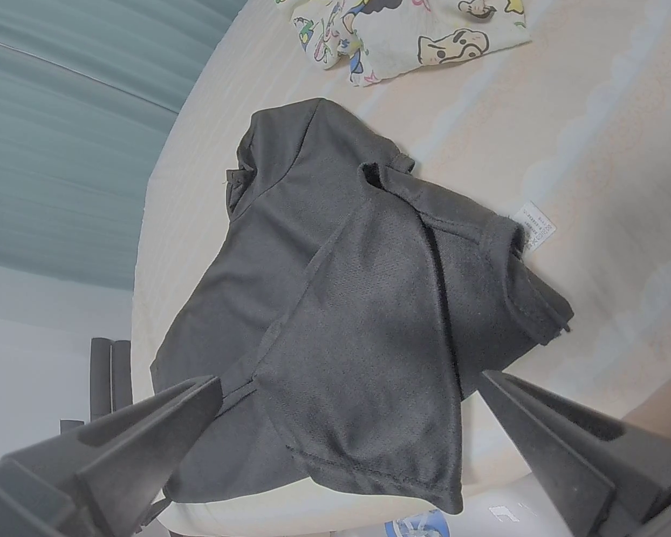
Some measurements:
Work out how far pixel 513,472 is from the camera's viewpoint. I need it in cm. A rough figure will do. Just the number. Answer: 11
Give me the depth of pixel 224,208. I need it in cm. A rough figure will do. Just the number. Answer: 38
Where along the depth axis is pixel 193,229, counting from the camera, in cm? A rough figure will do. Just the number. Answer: 46
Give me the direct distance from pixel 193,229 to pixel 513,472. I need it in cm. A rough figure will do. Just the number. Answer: 52
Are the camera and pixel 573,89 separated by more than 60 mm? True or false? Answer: True
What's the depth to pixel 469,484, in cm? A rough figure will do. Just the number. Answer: 12
